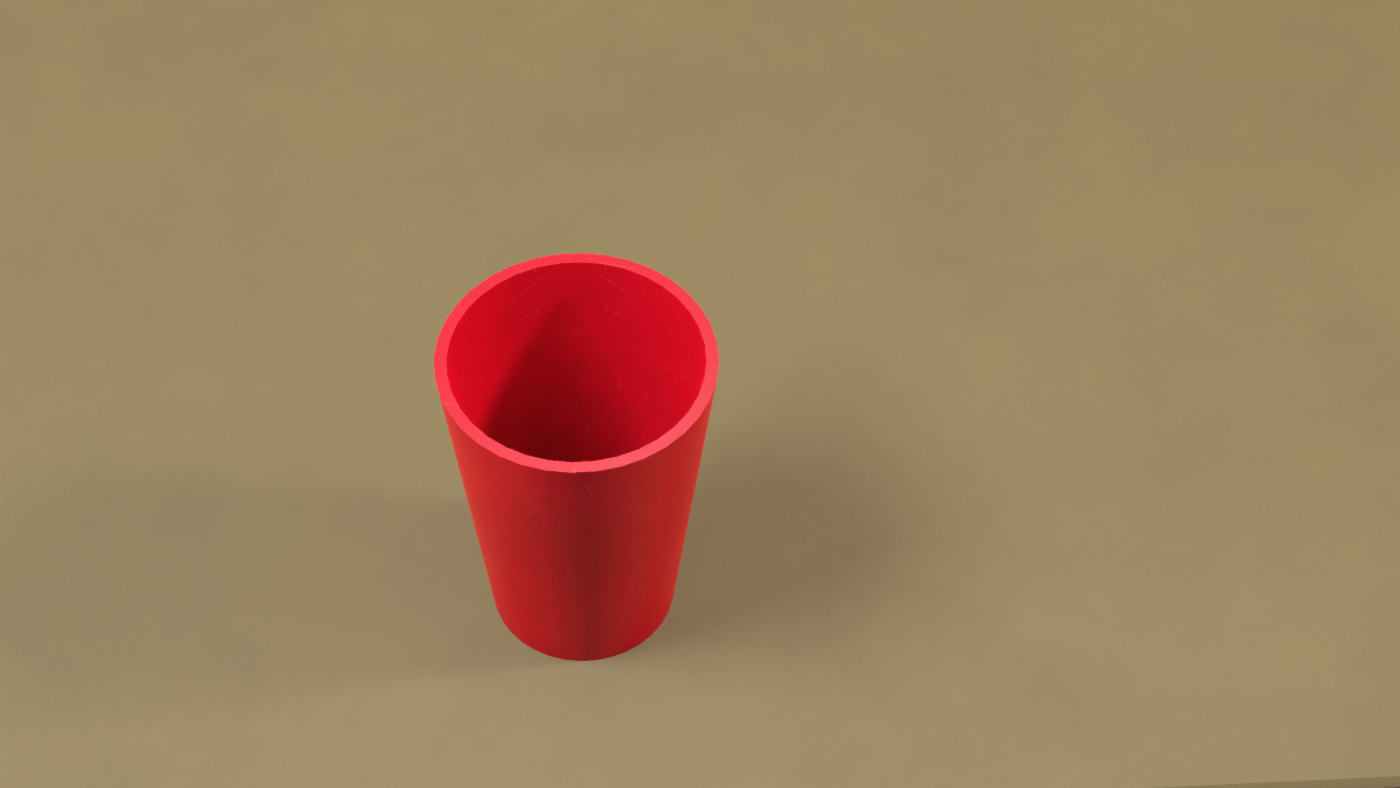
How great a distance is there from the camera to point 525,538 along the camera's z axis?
707 millimetres

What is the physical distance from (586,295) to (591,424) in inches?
1.79

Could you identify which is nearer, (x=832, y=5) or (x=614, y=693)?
(x=614, y=693)

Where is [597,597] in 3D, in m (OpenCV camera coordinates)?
(-0.026, 0.051, 0.727)

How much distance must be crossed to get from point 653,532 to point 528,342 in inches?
2.35

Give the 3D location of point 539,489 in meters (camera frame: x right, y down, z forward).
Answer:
(-0.038, 0.022, 0.684)

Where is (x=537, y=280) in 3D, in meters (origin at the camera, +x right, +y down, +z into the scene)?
(-0.040, -0.028, 0.718)

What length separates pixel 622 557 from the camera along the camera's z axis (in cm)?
71.4

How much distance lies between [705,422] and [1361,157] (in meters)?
0.28

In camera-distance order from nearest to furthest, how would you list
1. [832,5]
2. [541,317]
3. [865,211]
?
1. [541,317]
2. [865,211]
3. [832,5]

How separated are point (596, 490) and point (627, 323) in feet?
0.20

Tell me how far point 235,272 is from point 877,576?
209 millimetres

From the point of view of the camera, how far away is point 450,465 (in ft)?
2.61

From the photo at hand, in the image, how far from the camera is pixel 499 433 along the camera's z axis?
0.74 metres

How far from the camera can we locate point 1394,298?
2.746ft

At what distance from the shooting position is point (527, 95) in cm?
88.4

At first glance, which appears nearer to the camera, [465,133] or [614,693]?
[614,693]

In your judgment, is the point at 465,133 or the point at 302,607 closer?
the point at 302,607

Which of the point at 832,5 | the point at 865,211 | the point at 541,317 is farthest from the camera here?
the point at 832,5

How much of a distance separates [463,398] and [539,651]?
0.259 ft

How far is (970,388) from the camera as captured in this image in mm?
814

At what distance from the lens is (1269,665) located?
0.76 metres

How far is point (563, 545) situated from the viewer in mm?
705
